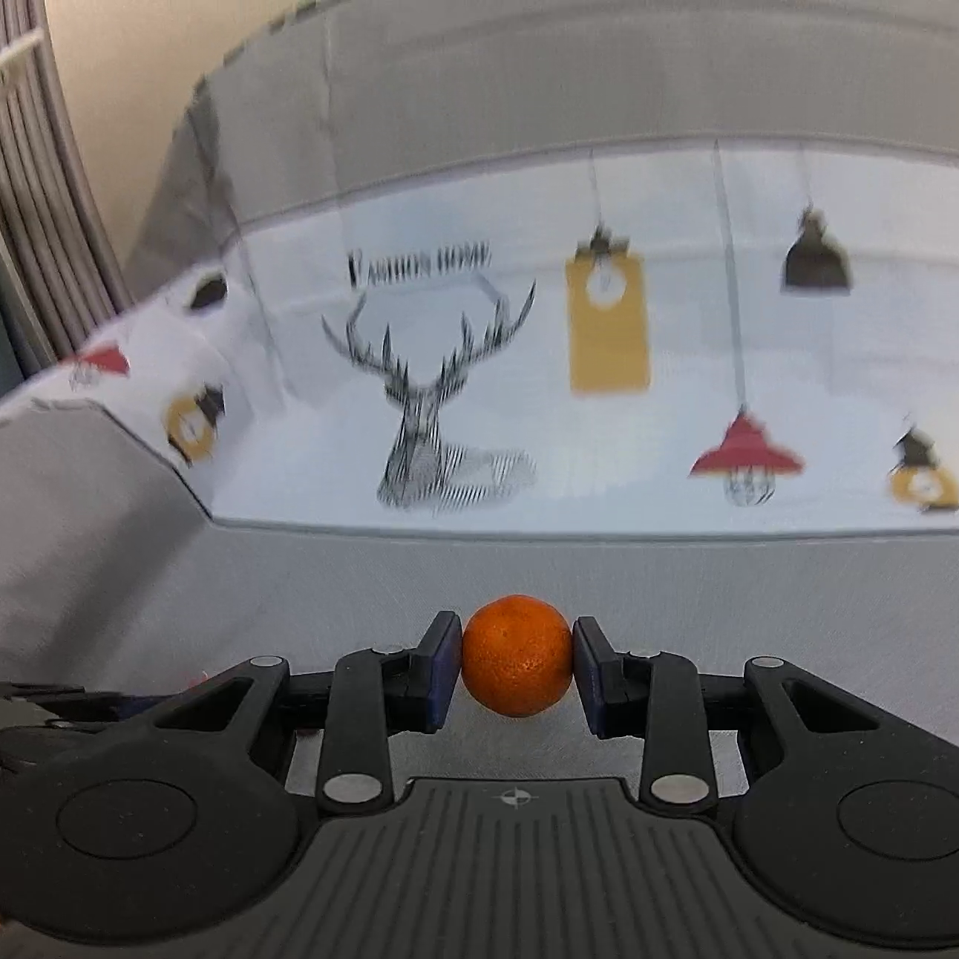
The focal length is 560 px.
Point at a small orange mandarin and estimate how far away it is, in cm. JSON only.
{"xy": [518, 654], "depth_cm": 13.4}
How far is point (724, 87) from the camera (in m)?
0.32
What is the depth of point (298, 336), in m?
0.48
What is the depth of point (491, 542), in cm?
37.5
